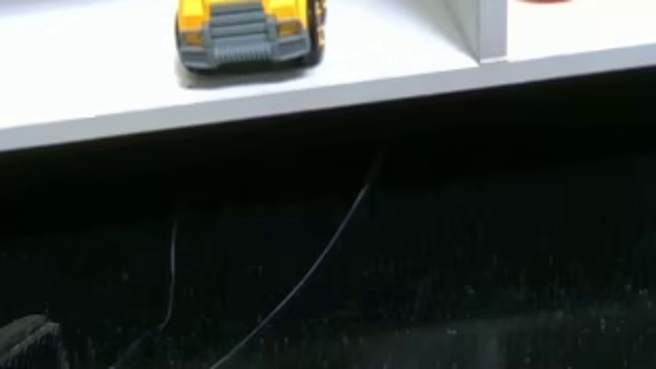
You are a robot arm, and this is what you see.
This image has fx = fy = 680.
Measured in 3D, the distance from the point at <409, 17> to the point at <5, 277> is 0.250 m.
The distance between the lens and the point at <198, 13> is 0.285 m.
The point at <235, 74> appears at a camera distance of 0.315 m.
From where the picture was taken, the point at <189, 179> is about 0.416 m away.
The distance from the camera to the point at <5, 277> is 0.359 m.
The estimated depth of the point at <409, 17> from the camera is 0.347 m.
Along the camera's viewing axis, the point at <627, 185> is 0.371 m out.
